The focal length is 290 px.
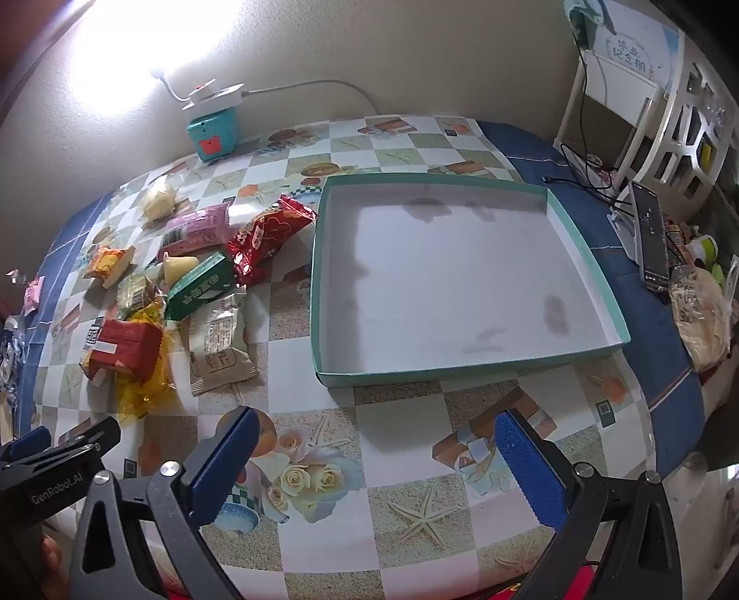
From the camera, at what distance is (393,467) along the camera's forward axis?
0.586ft

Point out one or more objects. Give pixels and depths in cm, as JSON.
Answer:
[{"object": "shallow box", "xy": [462, 277], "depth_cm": 25.7}]

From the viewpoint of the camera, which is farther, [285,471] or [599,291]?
[599,291]

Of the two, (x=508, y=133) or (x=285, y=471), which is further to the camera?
(x=508, y=133)

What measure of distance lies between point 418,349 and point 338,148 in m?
0.352

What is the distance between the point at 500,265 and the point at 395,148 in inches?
10.37

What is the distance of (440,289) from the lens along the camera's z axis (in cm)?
25.0

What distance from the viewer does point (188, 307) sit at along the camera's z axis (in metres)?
0.217

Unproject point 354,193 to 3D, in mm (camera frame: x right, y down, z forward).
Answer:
(-23, -153, 304)

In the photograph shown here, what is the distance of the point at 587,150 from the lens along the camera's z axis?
1.591ft

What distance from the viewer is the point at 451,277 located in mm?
257

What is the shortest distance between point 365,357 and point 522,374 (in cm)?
13.3

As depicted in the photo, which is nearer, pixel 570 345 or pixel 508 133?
pixel 570 345

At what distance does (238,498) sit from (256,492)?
0.055 ft

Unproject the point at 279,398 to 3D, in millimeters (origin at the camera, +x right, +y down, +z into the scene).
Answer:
(-73, 56, 205)

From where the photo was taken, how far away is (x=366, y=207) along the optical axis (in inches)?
11.97

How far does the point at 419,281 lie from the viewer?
0.254 m

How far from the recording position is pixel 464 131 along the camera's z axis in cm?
42.3
